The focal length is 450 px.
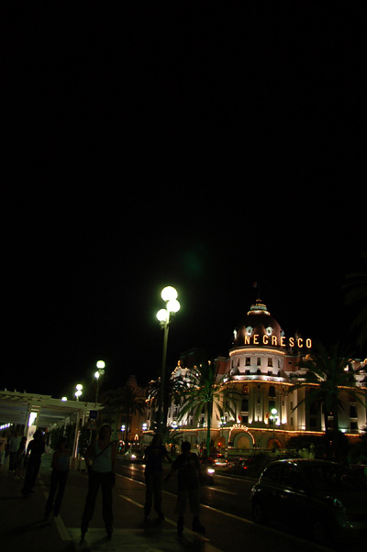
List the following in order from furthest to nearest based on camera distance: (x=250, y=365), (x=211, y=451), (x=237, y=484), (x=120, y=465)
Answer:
(x=250, y=365), (x=211, y=451), (x=120, y=465), (x=237, y=484)

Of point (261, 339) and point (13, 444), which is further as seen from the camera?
point (261, 339)

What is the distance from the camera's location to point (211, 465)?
33.8 m

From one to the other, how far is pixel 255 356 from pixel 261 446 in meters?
15.3

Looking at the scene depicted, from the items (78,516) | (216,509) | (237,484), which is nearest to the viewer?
(78,516)

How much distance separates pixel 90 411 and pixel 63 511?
47.0 feet

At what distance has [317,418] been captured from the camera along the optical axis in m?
76.8

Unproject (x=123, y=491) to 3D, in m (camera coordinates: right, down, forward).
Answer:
(-2.05, 7.35, 15.30)

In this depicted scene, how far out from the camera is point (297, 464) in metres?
9.58

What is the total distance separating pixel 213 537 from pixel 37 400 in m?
17.4

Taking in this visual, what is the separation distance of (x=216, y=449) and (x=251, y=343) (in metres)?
20.8

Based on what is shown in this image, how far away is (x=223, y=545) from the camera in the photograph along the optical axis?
25.2 ft

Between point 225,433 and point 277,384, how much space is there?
1211 cm

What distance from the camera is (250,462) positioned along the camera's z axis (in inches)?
1291

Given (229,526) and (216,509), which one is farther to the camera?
(216,509)

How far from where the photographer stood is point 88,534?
7566mm

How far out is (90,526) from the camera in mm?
8336

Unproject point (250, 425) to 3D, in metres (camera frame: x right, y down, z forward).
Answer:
(10.78, 24.30, 72.81)

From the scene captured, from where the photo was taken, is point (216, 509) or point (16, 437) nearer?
point (216, 509)

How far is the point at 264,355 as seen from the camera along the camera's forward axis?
260 ft

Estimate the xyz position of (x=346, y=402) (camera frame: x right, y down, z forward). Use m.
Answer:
(28.11, 21.93, 77.56)

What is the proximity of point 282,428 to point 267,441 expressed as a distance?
3.66 m

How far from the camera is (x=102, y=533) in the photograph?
301 inches
